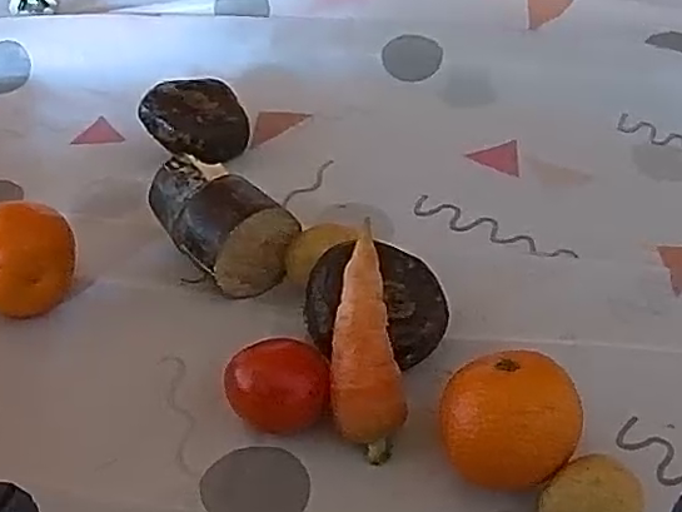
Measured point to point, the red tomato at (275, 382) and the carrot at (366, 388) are 2.5 cm apart.
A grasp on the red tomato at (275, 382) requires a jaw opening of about 2.9 cm.
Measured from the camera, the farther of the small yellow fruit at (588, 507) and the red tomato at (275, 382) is the red tomato.
